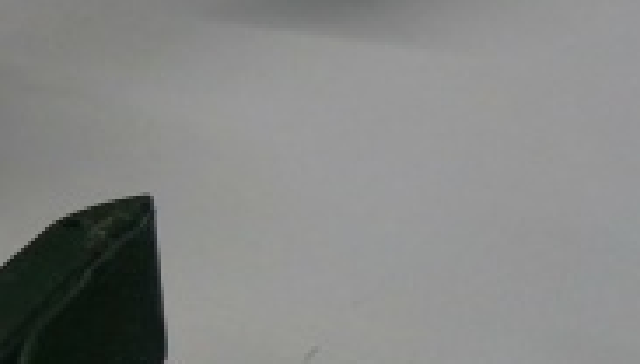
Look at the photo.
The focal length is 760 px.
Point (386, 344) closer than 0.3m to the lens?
yes

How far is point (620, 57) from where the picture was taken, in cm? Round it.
Depth: 26cm.

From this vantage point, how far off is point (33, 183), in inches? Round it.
About 12in from the camera.

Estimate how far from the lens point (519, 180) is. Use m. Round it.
That's 0.23m.

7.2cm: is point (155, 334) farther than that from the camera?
yes

